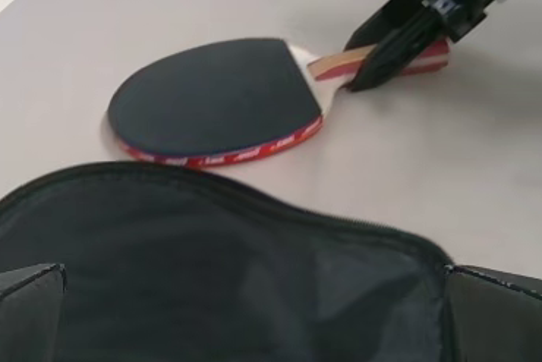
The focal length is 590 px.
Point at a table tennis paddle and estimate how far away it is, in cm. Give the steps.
Pixel: (224, 103)
Edge pixels: (109, 119), (341, 86)
Apparent size = sqrt((341 - 109)^2 + (119 - 86)^2) = 234 px
True size: about 16.6 cm
Distance = focal length * true size / apparent size = 590 * 16.6 / 234 = 41.9 cm
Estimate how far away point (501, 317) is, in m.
0.086
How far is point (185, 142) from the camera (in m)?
0.388
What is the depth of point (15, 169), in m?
0.402
